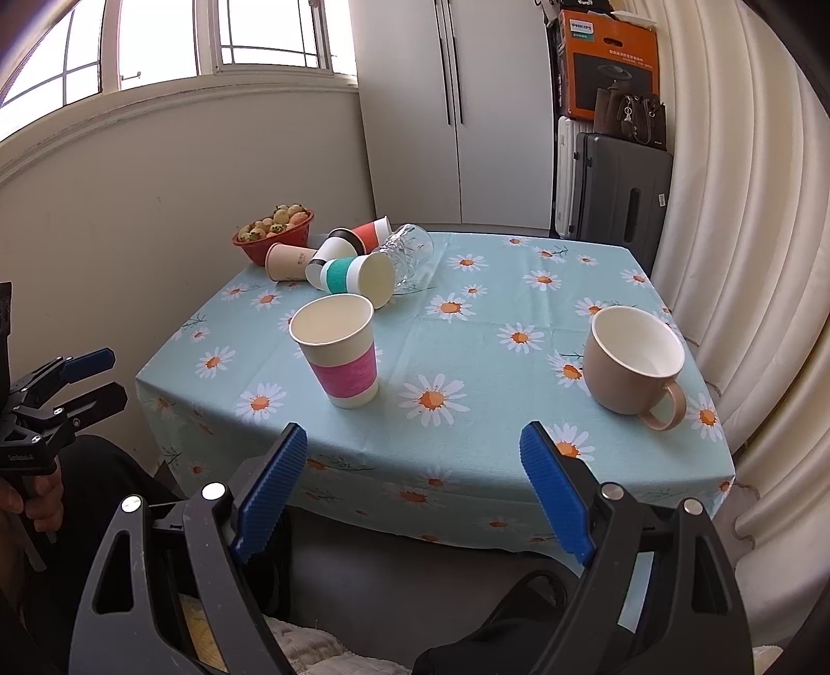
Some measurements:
Rotate the picture so its right edge becomes the top. Is the tan ceramic mug now below or above the pink-banded paper cup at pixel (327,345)?
Above
To slide the tan ceramic mug toward the centre of the photo, which side of it should I push, left or right?
Right
